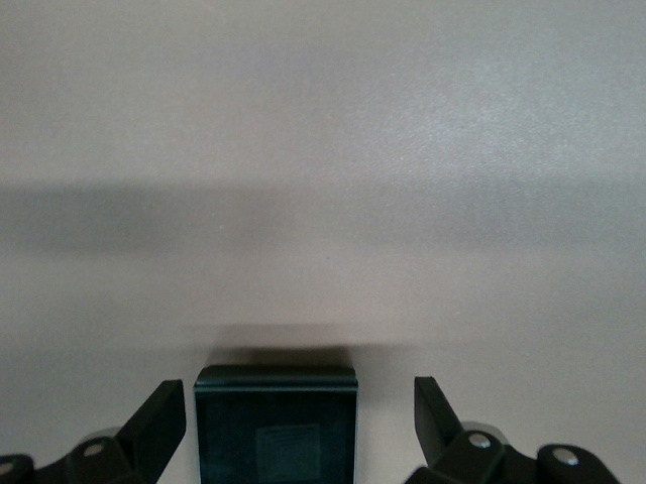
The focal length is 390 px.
Input: How far does the point at (125, 137) sit from the black phone at pixel (278, 428)?
Output: approx. 5.5 in
Input: If I drew a straight line from the point at (388, 437) to the point at (32, 350), how long would it be?
Output: approx. 6.8 in
Input: How much distance lies between the point at (528, 146) and the point at (561, 401), point to point?
Output: approx. 4.9 in
Input: how far away is the black phone at pixel (278, 428) from the camera in this shot
Output: approx. 6.7 in
Input: What is the depth value of the point at (292, 412)?
Output: approx. 6.6 in
Input: What is the distance between the camera and the point at (32, 350)?
Output: approx. 7.0 in
